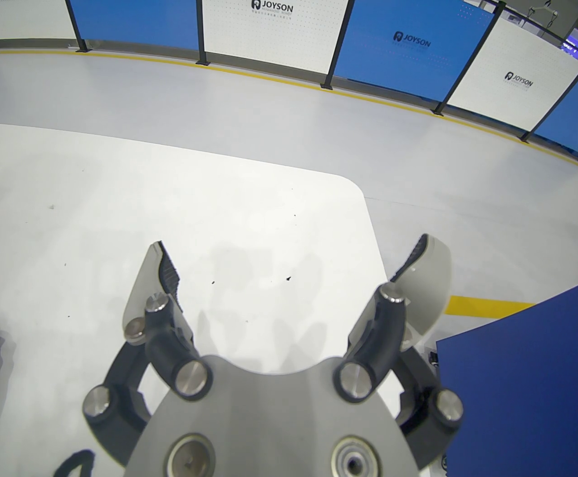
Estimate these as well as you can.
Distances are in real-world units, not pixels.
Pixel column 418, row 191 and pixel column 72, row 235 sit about 72.3 in from each other.
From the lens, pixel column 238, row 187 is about 14.3 in away.
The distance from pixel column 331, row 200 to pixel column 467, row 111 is 136.5 in.
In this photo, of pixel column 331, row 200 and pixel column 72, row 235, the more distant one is pixel column 331, row 200.
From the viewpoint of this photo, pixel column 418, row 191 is 62.6 in away.
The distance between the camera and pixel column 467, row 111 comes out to 102.4 in.
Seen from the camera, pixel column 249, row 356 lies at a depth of 8.6 in.
